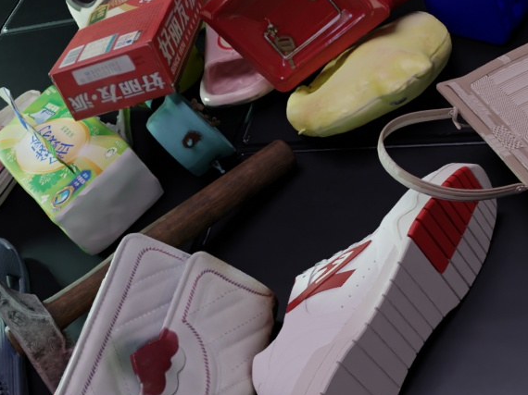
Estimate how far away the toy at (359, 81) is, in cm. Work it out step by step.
Opposite edges: (297, 131), (446, 29)
True size ~ 16.6 cm
Apparent size = sqrt((446 - 297)**2 + (131 - 29)**2) = 181 px
Focal length ~ 850 px
Distance from the camera = focal length * true size / apparent size = 850 * 16.6 / 181 = 78.0 cm
